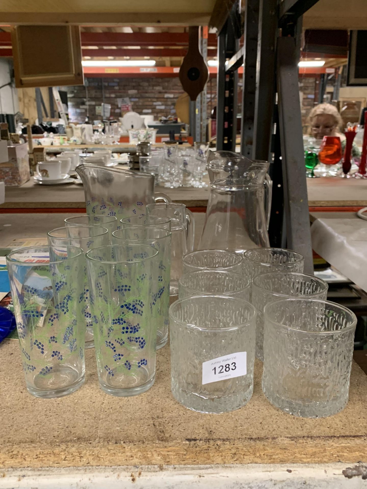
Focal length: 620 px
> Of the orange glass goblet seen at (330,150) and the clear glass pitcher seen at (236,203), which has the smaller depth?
Pretty sure it's the clear glass pitcher.
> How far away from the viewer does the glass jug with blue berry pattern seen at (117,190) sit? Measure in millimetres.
Roughly 1265 millimetres.
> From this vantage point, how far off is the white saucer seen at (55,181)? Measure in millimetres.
Maybe 2289 millimetres.
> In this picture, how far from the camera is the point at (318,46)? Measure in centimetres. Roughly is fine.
Around 253 centimetres.
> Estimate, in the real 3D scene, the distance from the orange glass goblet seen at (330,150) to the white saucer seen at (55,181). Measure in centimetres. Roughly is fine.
Best guess: 105 centimetres.
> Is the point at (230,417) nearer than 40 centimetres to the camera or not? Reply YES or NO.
NO
